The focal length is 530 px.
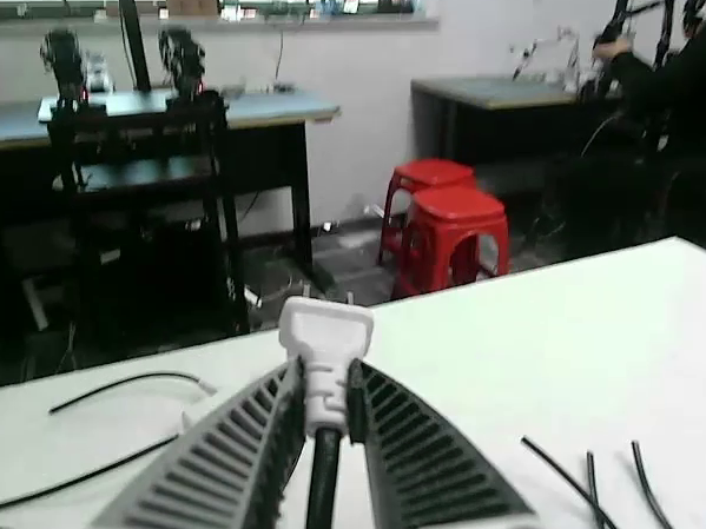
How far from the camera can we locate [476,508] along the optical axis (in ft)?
0.266

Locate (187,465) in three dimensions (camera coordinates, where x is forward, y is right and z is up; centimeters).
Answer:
(8.8, -2.7, -3.3)

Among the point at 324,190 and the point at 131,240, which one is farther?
the point at 324,190

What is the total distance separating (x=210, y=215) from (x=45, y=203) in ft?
1.664

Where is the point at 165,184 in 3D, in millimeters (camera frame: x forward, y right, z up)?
(1262, -446, 191)

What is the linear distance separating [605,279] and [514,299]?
0.406ft

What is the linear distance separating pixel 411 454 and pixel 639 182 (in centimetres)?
177.7

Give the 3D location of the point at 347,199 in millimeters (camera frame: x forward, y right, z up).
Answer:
(2424, -27, 296)

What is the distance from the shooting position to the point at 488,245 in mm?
2058

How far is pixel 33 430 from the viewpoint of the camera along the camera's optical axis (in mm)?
415

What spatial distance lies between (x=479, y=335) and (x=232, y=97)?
1471 mm

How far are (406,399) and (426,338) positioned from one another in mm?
420

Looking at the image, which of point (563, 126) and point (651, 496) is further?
point (563, 126)

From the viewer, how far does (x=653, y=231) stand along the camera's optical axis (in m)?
1.622

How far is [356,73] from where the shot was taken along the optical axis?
2118mm

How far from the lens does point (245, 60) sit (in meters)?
1.940

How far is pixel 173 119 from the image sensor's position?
1171 millimetres

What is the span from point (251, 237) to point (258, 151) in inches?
23.72

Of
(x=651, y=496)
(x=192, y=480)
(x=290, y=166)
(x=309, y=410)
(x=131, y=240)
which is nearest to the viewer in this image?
(x=192, y=480)

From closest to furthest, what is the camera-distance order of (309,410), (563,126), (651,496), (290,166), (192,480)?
(192,480) → (309,410) → (651,496) → (290,166) → (563,126)

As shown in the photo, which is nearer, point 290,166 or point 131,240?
point 131,240

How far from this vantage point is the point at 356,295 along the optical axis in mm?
2052

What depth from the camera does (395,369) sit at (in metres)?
0.479
